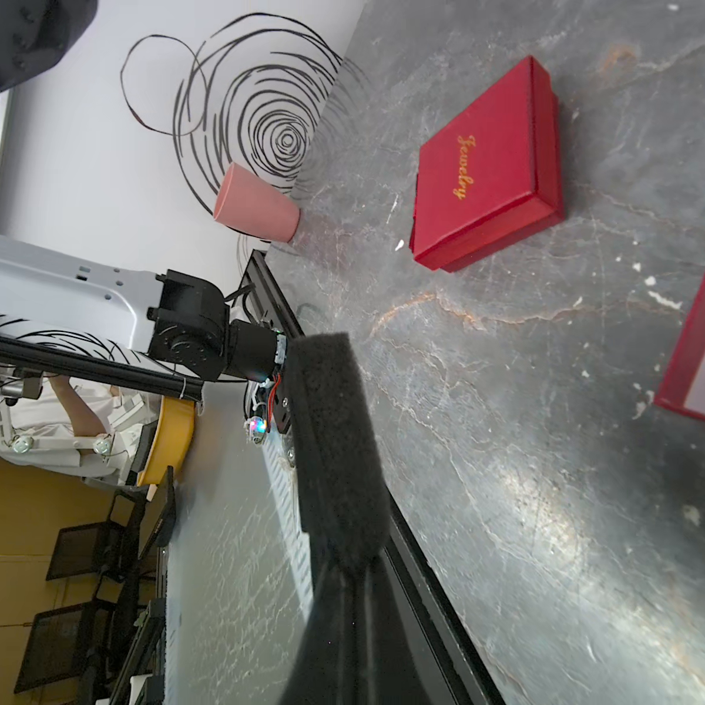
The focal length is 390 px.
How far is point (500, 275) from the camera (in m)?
0.239
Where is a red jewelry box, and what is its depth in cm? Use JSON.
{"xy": [490, 192], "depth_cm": 21.2}
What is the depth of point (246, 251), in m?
0.730
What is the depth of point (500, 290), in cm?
23.6
